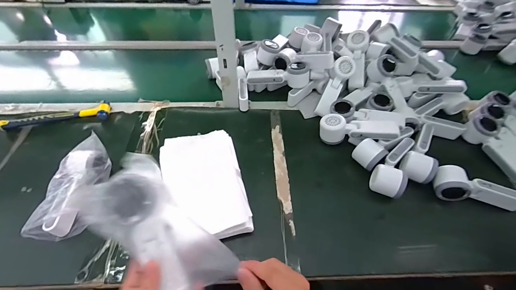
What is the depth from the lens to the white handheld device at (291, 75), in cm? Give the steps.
Opposite edges: (247, 75), (309, 75)
Physical span across the view ≈ 16.7 cm
Span in pixels = 309 − 247 = 62 px
Focal length ≈ 240 px
Depth = focal length × physical span ÷ span in pixels = 240 × 16.7 ÷ 62 = 64.6 cm
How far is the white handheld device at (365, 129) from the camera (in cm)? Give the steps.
Opposite edges: (319, 129), (400, 129)
Physical span across the view ≈ 18.8 cm
Span in pixels = 400 − 319 = 81 px
Depth = focal length × physical span ÷ span in pixels = 240 × 18.8 ÷ 81 = 55.7 cm
